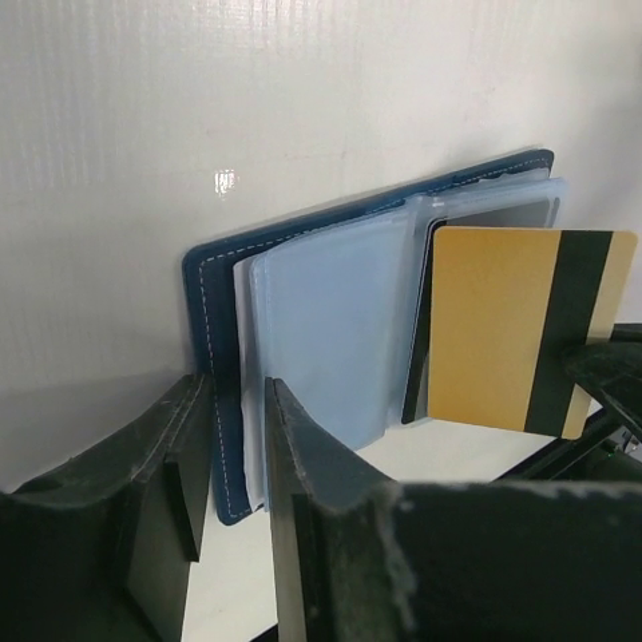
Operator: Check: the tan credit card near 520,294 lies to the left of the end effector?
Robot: Nope.
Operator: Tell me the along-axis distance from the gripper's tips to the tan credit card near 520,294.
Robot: 3.5 cm.
